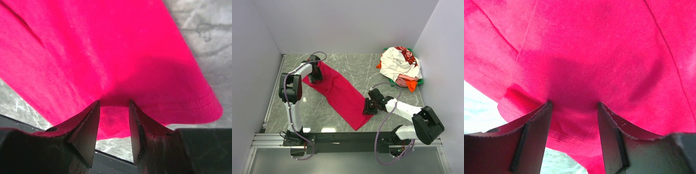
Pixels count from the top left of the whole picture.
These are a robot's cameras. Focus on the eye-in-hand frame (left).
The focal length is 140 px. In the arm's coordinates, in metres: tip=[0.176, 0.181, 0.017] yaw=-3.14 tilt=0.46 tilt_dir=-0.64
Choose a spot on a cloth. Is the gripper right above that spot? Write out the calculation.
Cloth: pixel (90, 47)
Where the gripper would land: (114, 102)
Gap right in the image: about -0.022 m
Gap up in the image: about 0.057 m
Image right, in the arm's axes = (cos(yaw), sin(yaw)) = (cos(-3.14), sin(-3.14)) = (-1.000, -0.002)
Image up, in the arm's axes = (-sin(yaw), cos(yaw)) = (0.002, -1.000)
Move = gap right * image right + gap up * image up = -0.022 * (-1.000, -0.002) + 0.057 * (0.002, -1.000) = (0.022, -0.057) m
Goal = tip + move = (0.176, 0.181) + (0.022, -0.057) = (0.198, 0.124) m
Length of the move = sqrt(0.022^2 + (-0.057)^2) = 0.061 m
Lined up (within 0.02 m)? 0.061 >= 0.02, so no
